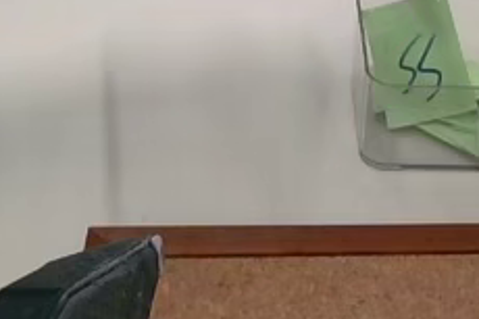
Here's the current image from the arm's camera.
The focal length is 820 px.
Measured across, the green note at (x=419, y=67) comes to 52 mm.
The distance from the camera to the green note at (x=419, y=67) is 452 mm.
